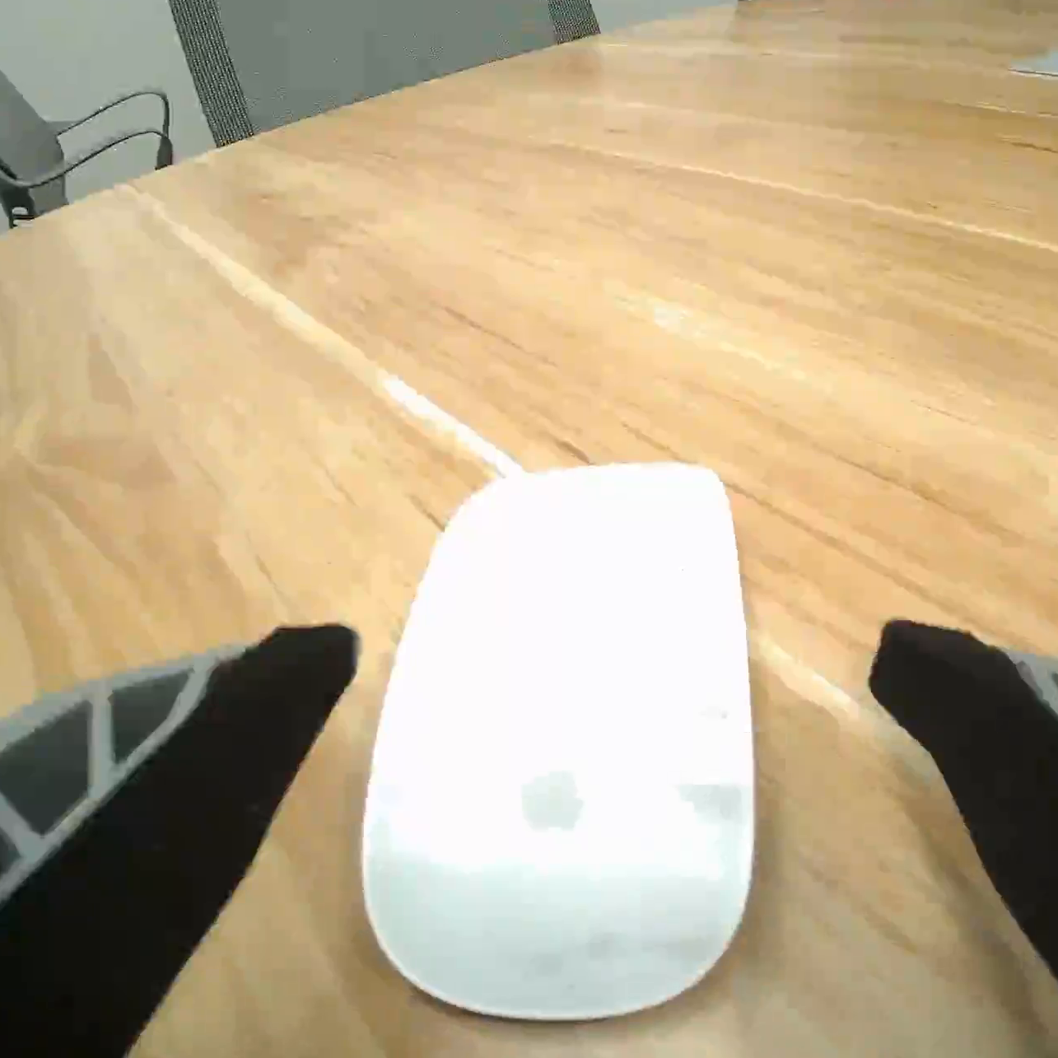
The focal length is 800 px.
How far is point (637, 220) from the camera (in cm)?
33.6
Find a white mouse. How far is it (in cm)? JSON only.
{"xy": [557, 800], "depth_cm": 10.7}
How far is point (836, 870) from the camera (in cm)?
10.9
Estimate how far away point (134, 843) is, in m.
0.07
